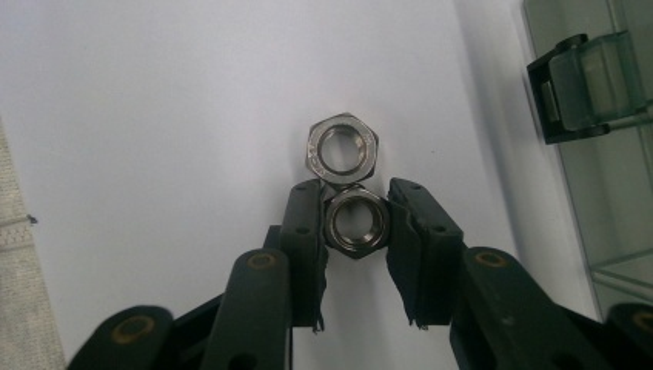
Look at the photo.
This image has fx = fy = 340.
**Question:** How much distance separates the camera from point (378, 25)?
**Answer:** Somewhere near 0.112m.

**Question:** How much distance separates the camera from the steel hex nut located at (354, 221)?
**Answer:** Somewhere near 0.110m.

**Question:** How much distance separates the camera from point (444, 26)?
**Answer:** Somewhere near 0.113m.

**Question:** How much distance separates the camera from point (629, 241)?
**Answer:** Somewhere near 0.094m.

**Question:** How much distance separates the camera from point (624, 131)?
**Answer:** Somewhere near 0.086m.

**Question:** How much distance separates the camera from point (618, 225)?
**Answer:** Somewhere near 0.096m.

